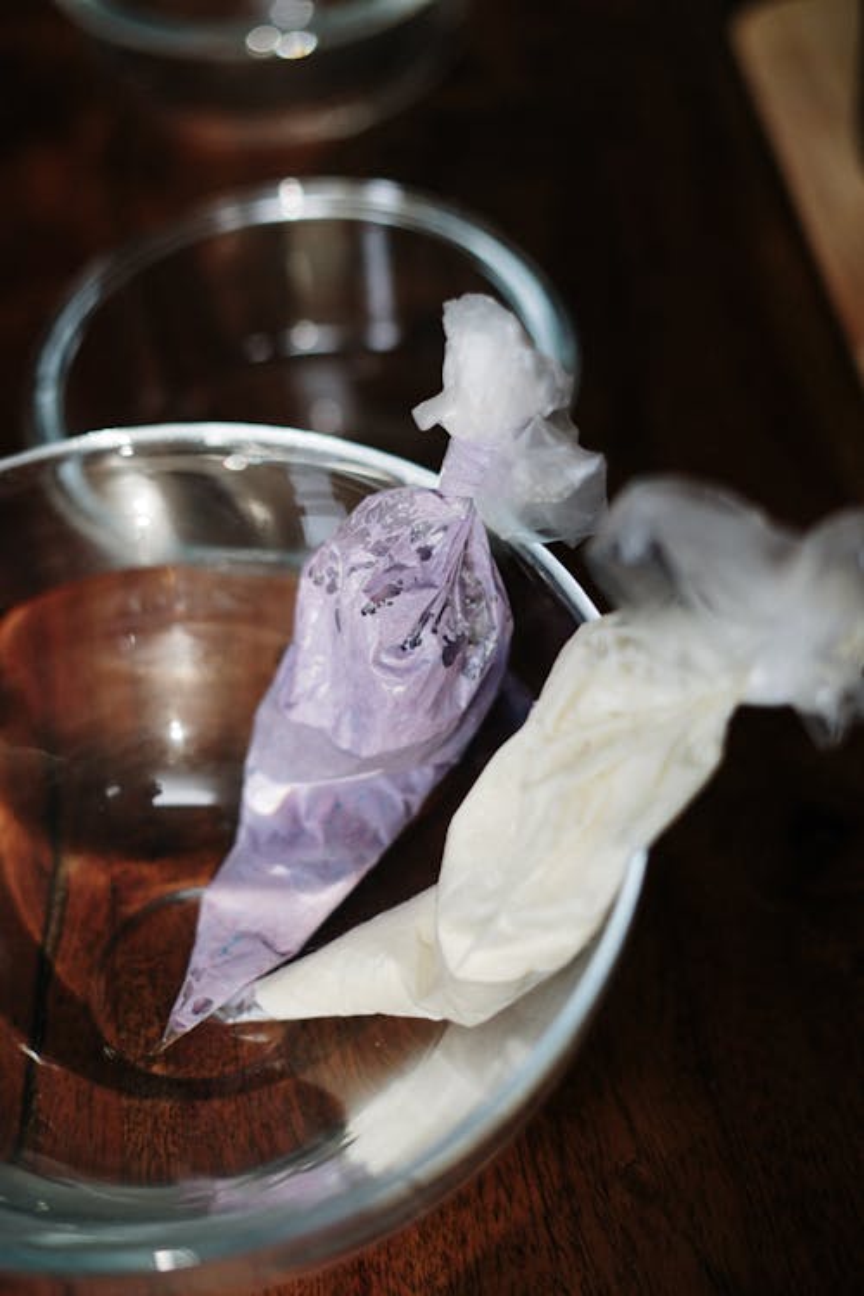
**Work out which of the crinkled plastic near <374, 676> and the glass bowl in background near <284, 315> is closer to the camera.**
The crinkled plastic

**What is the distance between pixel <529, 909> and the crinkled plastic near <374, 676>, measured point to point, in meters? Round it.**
Approximately 0.08 meters

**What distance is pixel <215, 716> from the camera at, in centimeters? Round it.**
Approximately 73 centimeters

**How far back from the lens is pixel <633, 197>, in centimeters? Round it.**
Approximately 94 centimeters

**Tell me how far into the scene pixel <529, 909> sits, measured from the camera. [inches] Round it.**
Approximately 25 inches

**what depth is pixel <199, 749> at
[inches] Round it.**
Approximately 29 inches

